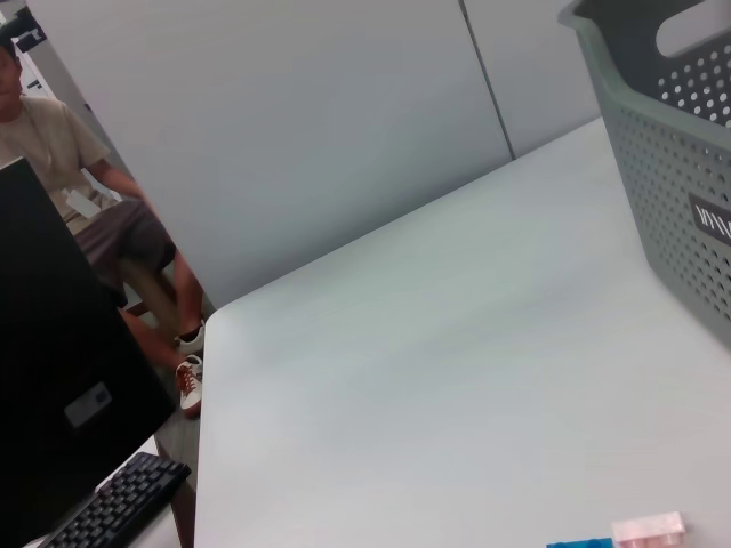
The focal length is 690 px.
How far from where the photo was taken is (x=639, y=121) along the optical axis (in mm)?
373

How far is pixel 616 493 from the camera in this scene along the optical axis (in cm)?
35.6

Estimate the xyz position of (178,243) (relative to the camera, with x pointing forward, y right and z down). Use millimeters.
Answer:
(783, -218, -39)

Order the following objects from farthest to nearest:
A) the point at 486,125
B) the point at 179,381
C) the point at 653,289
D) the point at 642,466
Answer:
the point at 179,381, the point at 486,125, the point at 653,289, the point at 642,466

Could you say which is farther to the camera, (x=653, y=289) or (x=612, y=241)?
(x=612, y=241)

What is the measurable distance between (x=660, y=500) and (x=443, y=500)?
0.385 ft

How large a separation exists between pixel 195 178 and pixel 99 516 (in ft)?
1.417

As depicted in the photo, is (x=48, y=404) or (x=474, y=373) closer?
(x=474, y=373)

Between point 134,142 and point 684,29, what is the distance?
1.988ft

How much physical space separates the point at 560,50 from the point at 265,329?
43.3 centimetres

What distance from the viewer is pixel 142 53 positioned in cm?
68.9

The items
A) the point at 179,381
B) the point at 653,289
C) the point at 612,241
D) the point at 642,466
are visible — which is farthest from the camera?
the point at 179,381

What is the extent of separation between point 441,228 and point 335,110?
0.174 m

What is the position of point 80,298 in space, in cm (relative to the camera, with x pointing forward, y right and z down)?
(74.1, -31.0, 2.1)

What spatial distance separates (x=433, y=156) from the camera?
78.5 cm

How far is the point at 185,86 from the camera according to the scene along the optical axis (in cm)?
70.9

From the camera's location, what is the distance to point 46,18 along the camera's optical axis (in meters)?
0.660

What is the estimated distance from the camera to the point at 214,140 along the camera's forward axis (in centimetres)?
73.9

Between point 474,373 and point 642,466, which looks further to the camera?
point 474,373

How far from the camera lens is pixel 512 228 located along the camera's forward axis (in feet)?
2.114

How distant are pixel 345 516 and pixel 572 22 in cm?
32.0

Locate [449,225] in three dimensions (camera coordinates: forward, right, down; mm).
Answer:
(708, 79, -54)

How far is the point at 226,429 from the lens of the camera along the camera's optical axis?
55.9 cm
